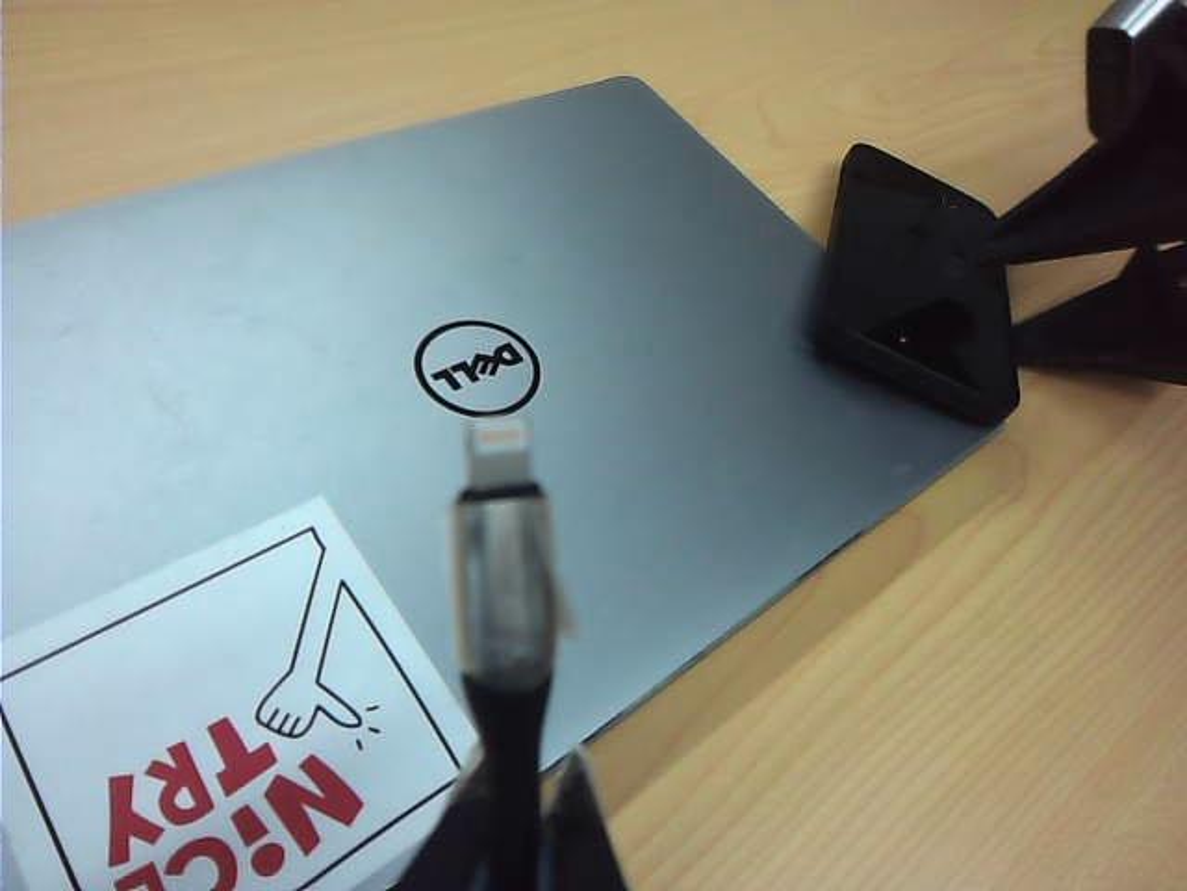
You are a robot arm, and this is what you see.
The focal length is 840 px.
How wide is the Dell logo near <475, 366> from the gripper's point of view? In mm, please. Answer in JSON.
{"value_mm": 39}

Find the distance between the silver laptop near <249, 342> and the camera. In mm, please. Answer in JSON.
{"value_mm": 255}

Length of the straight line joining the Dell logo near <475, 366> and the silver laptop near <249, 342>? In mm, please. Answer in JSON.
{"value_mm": 68}

